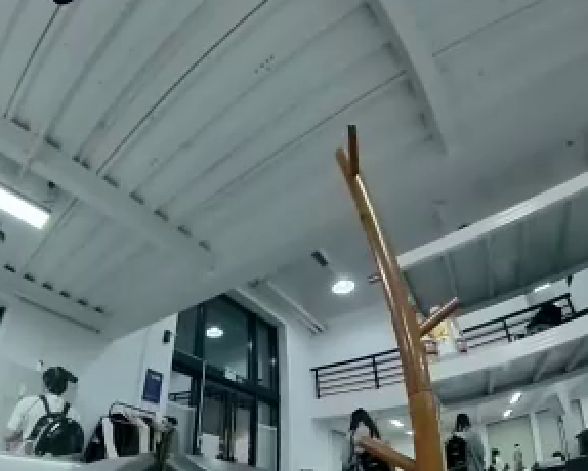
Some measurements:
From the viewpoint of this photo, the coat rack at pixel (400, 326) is 0.42 m away.
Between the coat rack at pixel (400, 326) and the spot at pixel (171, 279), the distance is 2.54 m.
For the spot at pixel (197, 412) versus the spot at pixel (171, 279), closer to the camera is the spot at pixel (171, 279).
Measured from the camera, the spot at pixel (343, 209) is 2.26 m away.
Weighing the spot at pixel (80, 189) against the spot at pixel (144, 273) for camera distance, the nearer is the spot at pixel (80, 189).
